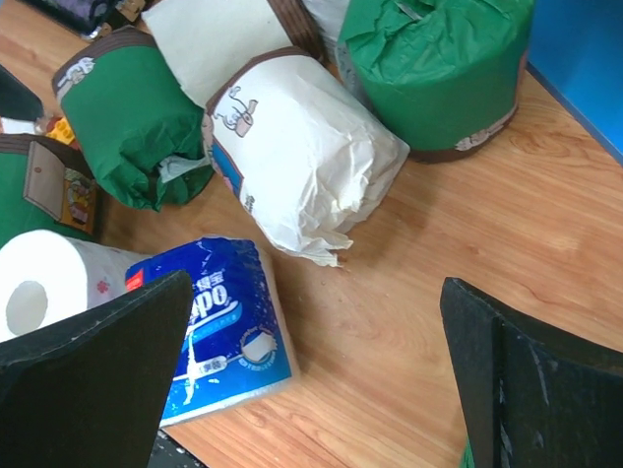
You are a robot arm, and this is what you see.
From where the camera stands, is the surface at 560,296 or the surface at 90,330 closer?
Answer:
The surface at 90,330
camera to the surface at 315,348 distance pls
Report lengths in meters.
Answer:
~0.352 m
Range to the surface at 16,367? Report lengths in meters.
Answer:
~0.071 m
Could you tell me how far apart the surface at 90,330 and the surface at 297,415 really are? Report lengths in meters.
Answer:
~0.283 m
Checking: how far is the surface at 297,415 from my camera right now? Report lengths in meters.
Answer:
~0.345 m
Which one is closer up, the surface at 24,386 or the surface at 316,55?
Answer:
The surface at 24,386
